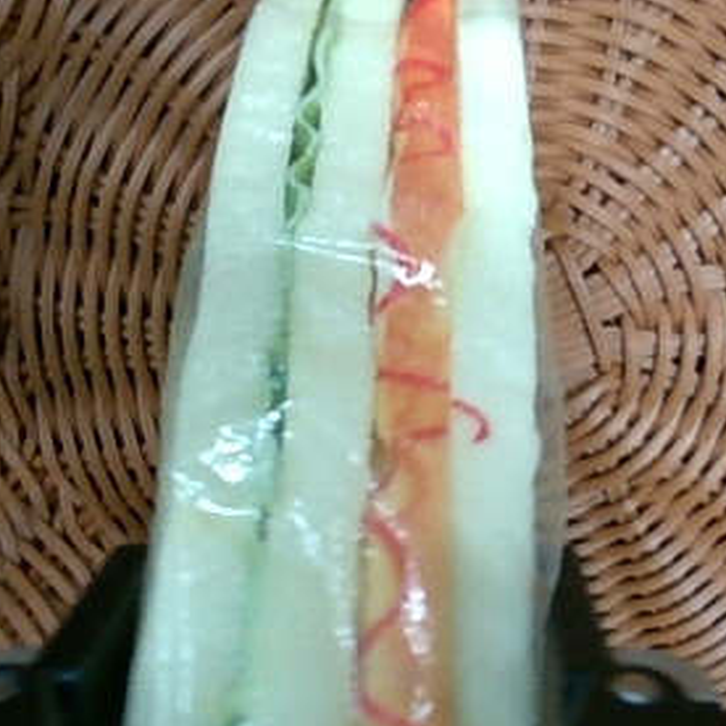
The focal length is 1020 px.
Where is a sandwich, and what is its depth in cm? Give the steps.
Location: (356, 435)
Opposite edges: (163, 423), (547, 427)
Span in the image = √((547 - 163)² + (427 - 423)²) = 384 px
Actual span ≈ 5.2 cm
Distance = focal length × actual span / span in the image = 1020 × 5.2 / 384 = 13.8 cm
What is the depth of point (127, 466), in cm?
22.0
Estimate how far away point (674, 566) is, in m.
0.22
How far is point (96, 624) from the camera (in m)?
0.13
